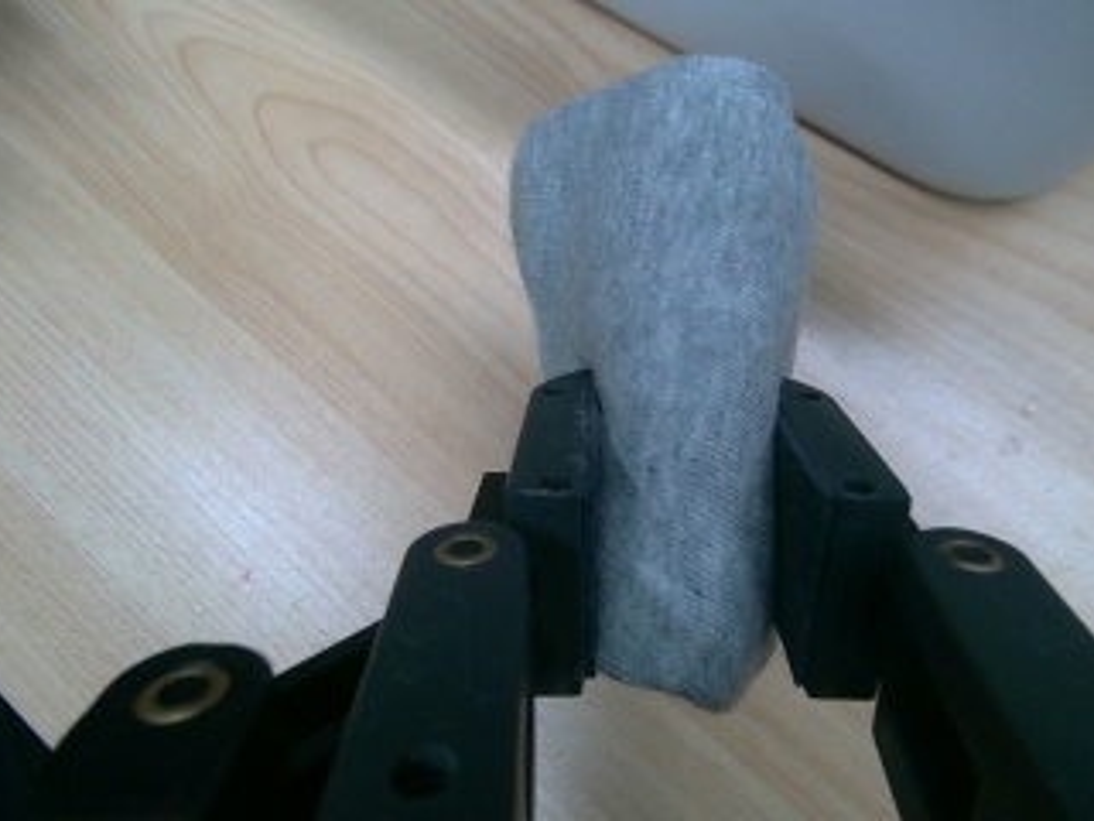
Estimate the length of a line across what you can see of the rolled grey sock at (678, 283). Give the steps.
Real size: about 6.8 cm
Endpoints: (638, 77), (752, 665)
Size in pixels = sqrt((752 - 638)^2 + (665 - 77)^2) = 599 px
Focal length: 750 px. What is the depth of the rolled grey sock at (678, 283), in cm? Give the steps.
Depth = focal length * real size / size in pixels = 750 * 6.8 / 599 = 8.5 cm
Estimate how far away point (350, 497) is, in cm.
16.7
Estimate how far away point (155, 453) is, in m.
0.172
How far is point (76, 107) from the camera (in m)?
0.196
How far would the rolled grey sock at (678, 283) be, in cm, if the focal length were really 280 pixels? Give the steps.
Depth = focal length * real size / size in pixels = 280 * 6.8 / 599 = 3.2 cm
